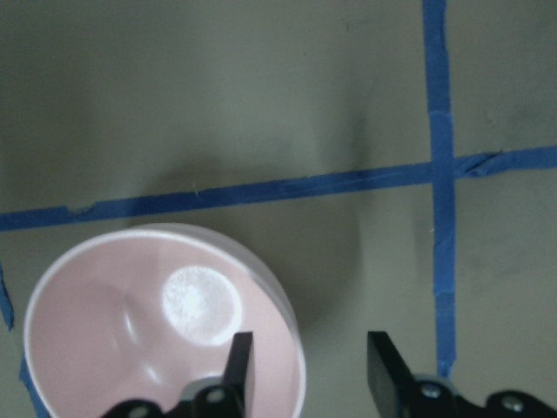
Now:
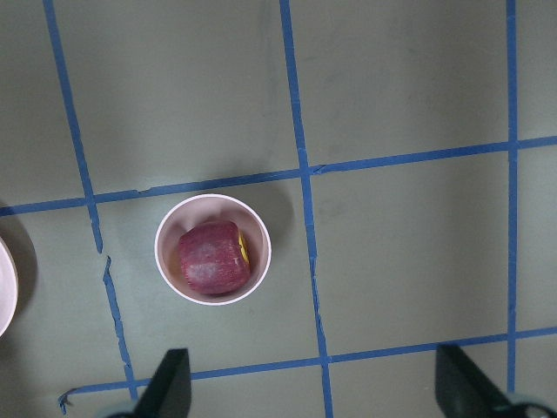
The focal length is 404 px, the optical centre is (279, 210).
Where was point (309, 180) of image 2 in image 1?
[453, 190]
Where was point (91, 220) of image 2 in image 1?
out of view
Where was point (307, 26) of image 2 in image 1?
out of view
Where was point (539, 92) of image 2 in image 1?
out of view
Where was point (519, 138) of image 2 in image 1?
out of view
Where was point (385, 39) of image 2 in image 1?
out of view
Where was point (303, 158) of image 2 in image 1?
[442, 138]
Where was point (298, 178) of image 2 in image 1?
[427, 186]
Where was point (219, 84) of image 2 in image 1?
out of view
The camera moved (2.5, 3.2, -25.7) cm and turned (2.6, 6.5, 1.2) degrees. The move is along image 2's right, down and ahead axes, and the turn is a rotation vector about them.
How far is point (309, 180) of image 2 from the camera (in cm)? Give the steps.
Same point in image 1: (453, 190)
Lens distortion: small
With the camera's turn undone = (453, 190) rotated by (-2.6, -6.5, -1.2) degrees = (401, 206)
Shift in x = 401 - 309 = 92 px
Pixels from centre = 401 - 279 = 122 px
Depth = (focal length * move right - pixels from centre * move ahead) / shift = (404 * 2.5 - 122 * (-25.7)) / 92 = (1010 - (-3135.4)) / 92 = 4145.4 / 92 = 45.1 cm
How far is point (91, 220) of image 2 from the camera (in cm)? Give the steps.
Same point in image 1: out of view, so can't triangulate
Depth by eye ≈ 45.8 cm
